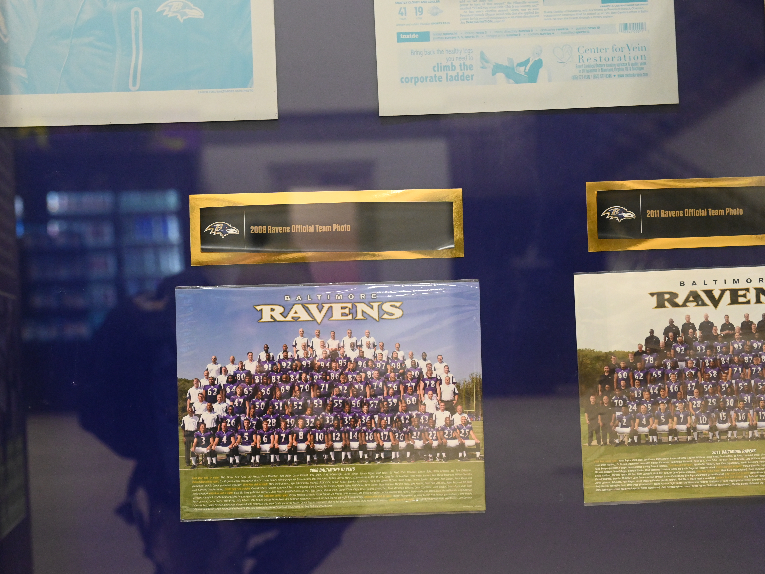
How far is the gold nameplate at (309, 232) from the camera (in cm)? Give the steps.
Edge pixels: (190, 230), (462, 223)
Real size ≈ 25.7 cm
Size in pixels = √((462 - 190)² + (230 - 223)²) = 272 px
Focal length ≈ 1670 px
Depth = focal length · real size / size in pixels = 1670 · 25.7 / 272 = 157.8 cm
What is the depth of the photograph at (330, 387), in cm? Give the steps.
Edge pixels: (179, 401), (481, 401)
Real size ≈ 28.6 cm
Size in pixels = 481 - 179 = 302 px
Depth = focal length · real size / size in pixels = 1670 · 28.6 / 302 = 158.2 cm
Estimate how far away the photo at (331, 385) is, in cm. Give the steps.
Edge pixels: (179, 399), (480, 399)
Real size ≈ 28.5 cm
Size in pixels = 480 - 179 = 301 px
Depth = focal length · real size / size in pixels = 1670 · 28.5 / 301 = 158.1 cm
